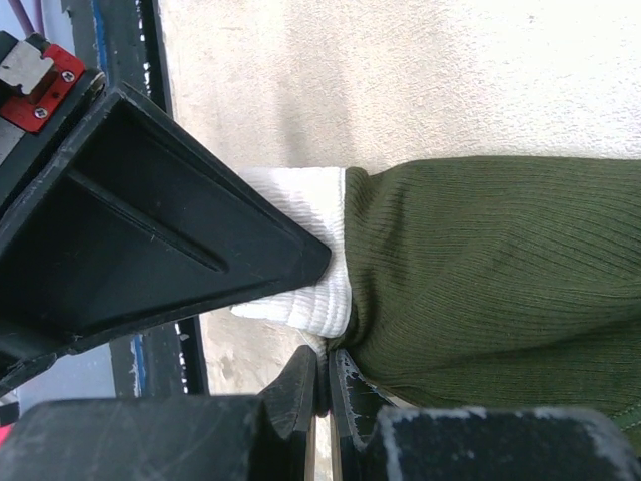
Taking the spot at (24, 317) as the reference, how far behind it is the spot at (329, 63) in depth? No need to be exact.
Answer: 0.07 metres
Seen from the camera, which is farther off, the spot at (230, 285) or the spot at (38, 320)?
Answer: The spot at (230, 285)
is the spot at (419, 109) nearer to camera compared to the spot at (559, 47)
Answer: No
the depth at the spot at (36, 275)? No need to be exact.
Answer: 0.11 metres
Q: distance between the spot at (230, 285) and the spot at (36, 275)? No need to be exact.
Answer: 0.05 metres
